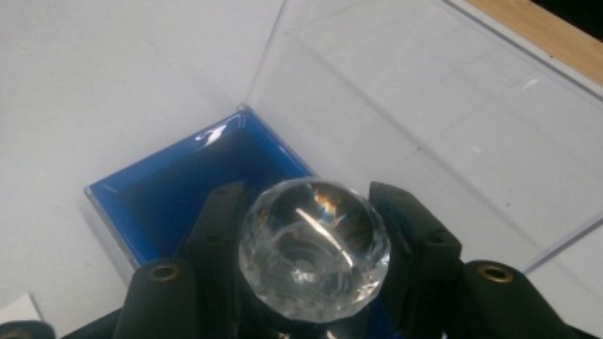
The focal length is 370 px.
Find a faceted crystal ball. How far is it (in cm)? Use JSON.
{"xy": [331, 221], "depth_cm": 8.5}
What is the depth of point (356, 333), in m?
0.131
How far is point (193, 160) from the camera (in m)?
0.169
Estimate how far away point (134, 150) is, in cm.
18.6
